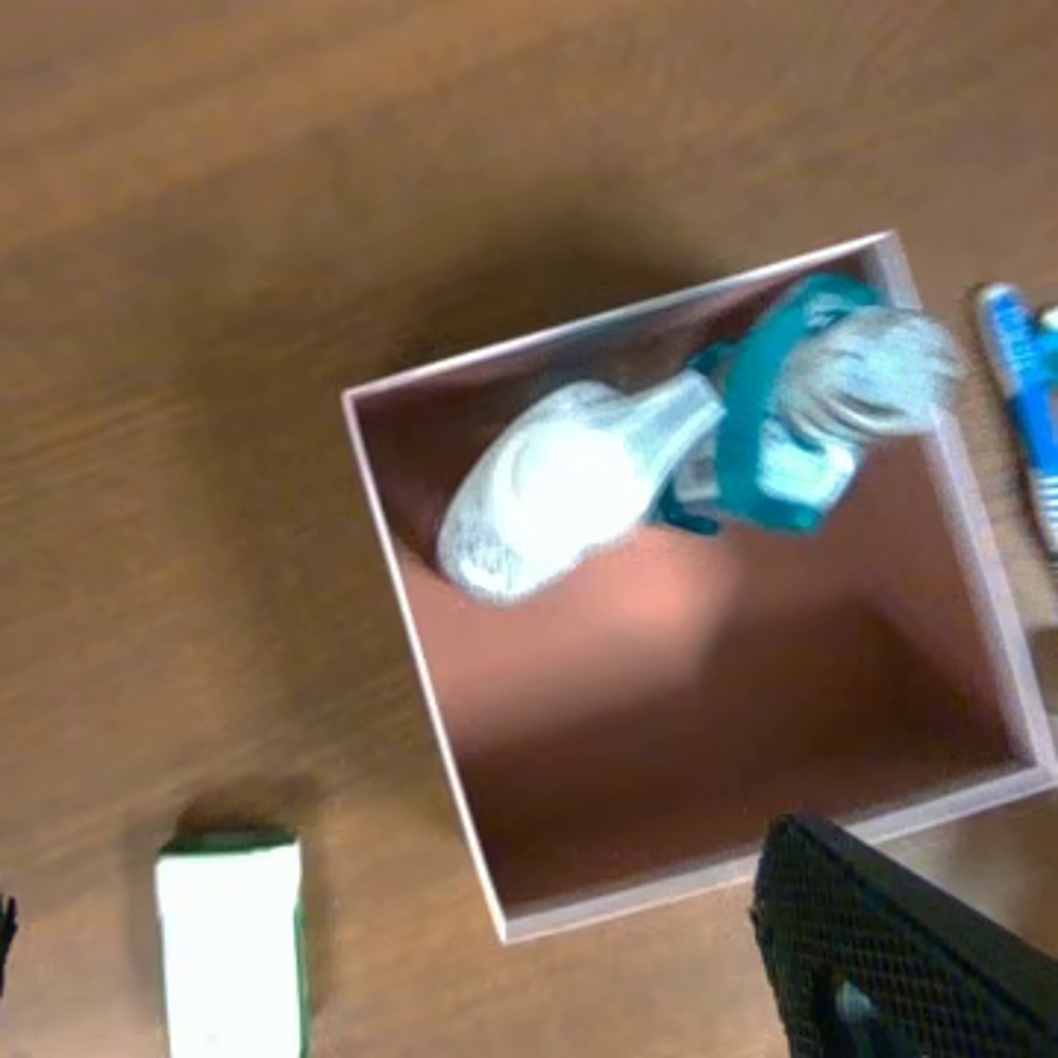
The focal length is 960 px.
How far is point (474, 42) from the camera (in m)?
0.418
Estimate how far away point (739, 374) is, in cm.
29.8
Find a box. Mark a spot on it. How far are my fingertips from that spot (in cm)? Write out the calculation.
Where the fingertips would meet: pixel (383, 869), depth ≈ 9.5 cm
Box: pixel (750, 674), depth ≈ 40.7 cm
Forward = object depth - fingertip depth = 40.7 - 9.5 = 31.2 cm
Right of the fingertips ≈ 15.4 cm
Down from the fingertips ≈ 2.7 cm
Distance = √(forward² + right² + down²) = √(31.2² + 15.4² + 2.7²) = 34.9 cm
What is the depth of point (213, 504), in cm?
41.7
